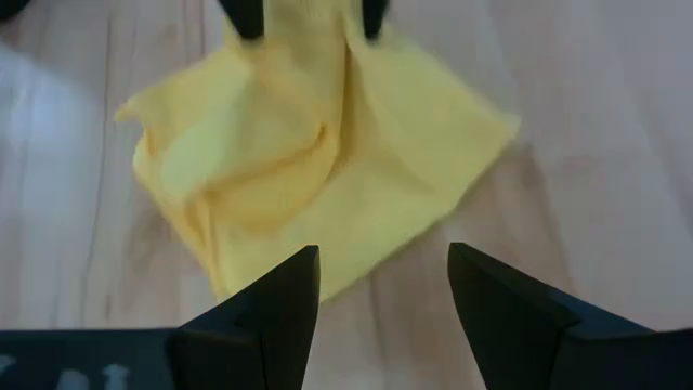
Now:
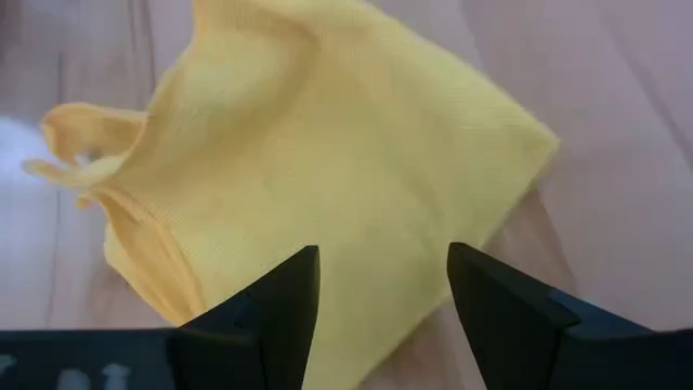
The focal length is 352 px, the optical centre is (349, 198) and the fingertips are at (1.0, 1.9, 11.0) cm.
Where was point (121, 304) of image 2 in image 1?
[163, 255]
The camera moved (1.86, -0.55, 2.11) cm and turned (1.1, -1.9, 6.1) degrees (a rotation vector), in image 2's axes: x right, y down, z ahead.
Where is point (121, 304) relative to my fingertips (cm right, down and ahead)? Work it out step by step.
Match in image 1: (163, 255)
Lens distortion: small
Corrected for the turn = (163, 255) rotated by (-1.1, 1.9, -6.1) degrees = (184, 280)
Disparity in x = 184 - 121 = 63 px
Pixels from centre = 184 - 349 = -165 px
Depth = (focal length * move right - pixels from centre * move ahead) / disparity = (352 * 1.86 - (-165) * 2.11) / 63 = (654.72 - (-348.15)) / 63 = 1002.87 / 63 = 15.9 cm
Right of the camera ≈ -10.4 cm
Down from the camera ≈ 4.9 cm
From the fingertips = (right, down, depth) - fingertips = (-10.4, 4.9, 15.9) - (1.0, 1.9, 11.0) = (-11.4, 3.0, 4.9) cm
Between the fingers? no
